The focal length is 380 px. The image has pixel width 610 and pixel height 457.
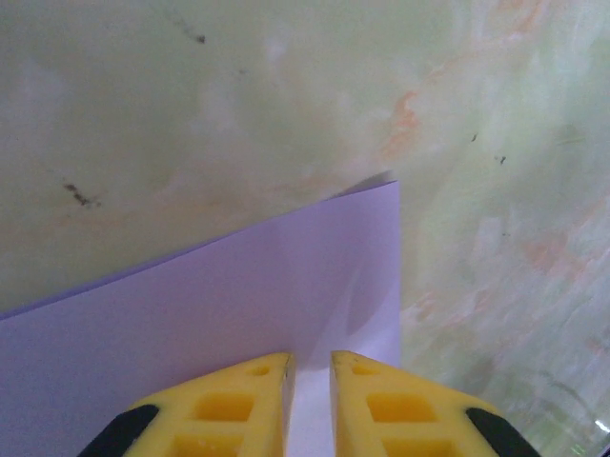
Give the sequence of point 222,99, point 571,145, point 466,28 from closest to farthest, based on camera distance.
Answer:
1. point 222,99
2. point 466,28
3. point 571,145

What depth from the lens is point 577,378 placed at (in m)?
0.228

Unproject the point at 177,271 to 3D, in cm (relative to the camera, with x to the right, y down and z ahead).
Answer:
(-2.3, 0.8, 6.9)

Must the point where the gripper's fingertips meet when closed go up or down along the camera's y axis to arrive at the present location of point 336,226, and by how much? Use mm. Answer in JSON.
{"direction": "up", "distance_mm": 30}

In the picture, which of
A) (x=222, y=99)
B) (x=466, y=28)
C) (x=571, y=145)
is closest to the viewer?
(x=222, y=99)

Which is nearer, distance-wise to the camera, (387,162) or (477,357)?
(387,162)

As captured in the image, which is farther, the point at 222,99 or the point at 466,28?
the point at 466,28

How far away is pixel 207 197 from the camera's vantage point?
67mm

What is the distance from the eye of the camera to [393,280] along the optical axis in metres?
0.102

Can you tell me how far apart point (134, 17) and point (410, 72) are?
0.055 m

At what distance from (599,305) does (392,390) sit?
19.6cm

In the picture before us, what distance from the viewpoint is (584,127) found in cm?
12.8

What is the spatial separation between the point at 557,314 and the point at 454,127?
13.2cm

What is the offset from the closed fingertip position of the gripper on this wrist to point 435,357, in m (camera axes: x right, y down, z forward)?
(0.044, 0.015, 0.033)

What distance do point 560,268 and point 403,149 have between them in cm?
11.7

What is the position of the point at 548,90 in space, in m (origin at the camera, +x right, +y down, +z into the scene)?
(0.072, -0.041, 0.109)

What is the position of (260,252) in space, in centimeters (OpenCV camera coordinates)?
(-0.9, 0.5, 7.7)

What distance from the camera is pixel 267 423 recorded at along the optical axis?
0.060m

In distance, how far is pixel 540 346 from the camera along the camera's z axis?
0.581ft

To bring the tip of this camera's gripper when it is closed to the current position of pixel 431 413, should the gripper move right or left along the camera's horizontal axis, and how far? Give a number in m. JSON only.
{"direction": "right", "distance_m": 0.021}

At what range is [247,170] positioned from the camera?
69 millimetres

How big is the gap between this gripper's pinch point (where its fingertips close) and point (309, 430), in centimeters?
2.9

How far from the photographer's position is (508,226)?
12.4cm

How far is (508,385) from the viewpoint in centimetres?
17.3

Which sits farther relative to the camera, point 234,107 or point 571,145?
point 571,145

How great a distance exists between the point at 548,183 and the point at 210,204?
0.387 feet
